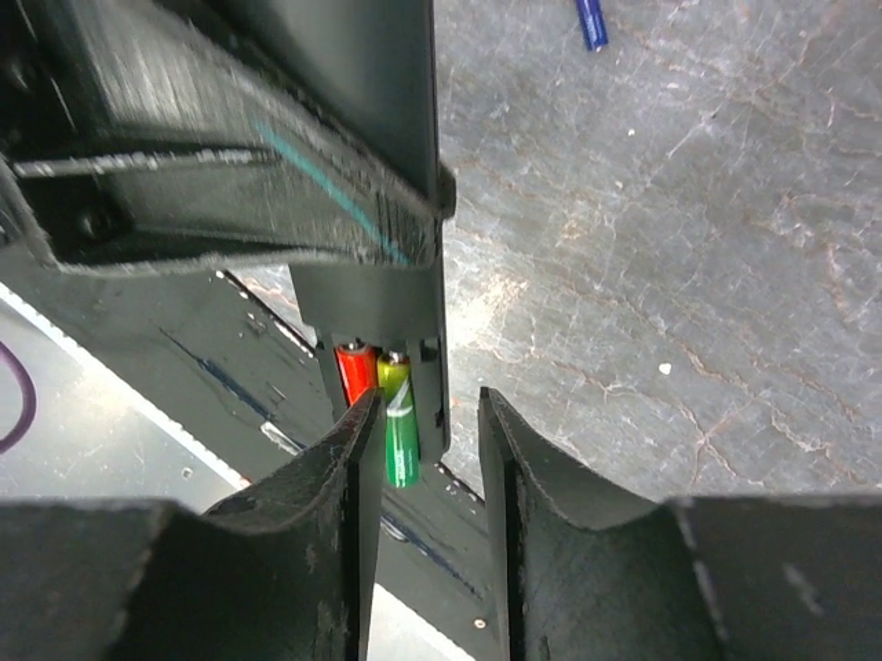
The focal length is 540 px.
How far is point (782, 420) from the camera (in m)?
0.321
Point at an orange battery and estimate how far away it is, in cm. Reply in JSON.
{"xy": [356, 358], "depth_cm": 14.7}
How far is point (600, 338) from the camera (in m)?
0.316
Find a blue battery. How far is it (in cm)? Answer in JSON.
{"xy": [596, 30], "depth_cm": 24.8}
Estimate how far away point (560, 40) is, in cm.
25.9
